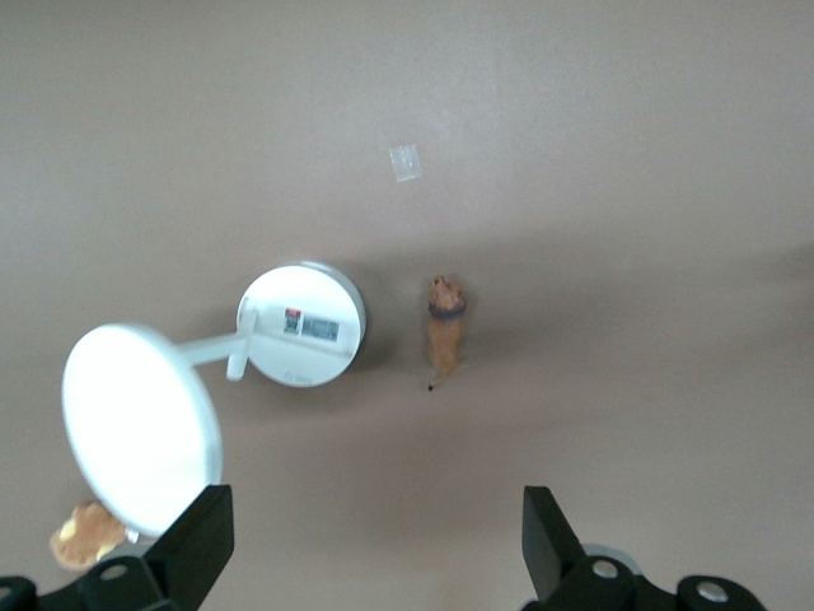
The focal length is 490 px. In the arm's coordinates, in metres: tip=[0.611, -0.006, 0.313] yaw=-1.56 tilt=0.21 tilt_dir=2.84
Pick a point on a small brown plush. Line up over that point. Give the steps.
Small brown plush: at (448, 306)
Spot straight below the gripper: (421, 280)
Offset right in the image ~ 0.025 m
Offset up in the image ~ -0.006 m
Image right, in the arm's axes = (cos(yaw), sin(yaw)) = (cos(-1.56), sin(-1.56)) = (0.011, -1.000)
Image up, in the arm's axes = (-sin(yaw), cos(yaw)) = (1.000, 0.011)
Move = offset right * image right + offset up * image up = 0.025 * (0.011, -1.000) + (-0.006) * (1.000, 0.011) = (-0.006, -0.025) m
Target = tip + move = (0.611, -0.006) + (-0.006, -0.025) = (0.605, -0.031) m
Distance to move = sqrt((-0.006)**2 + (-0.025)**2) = 0.026 m
Lined up before the move (within 0.02 m)? 0.026 >= 0.02, so no
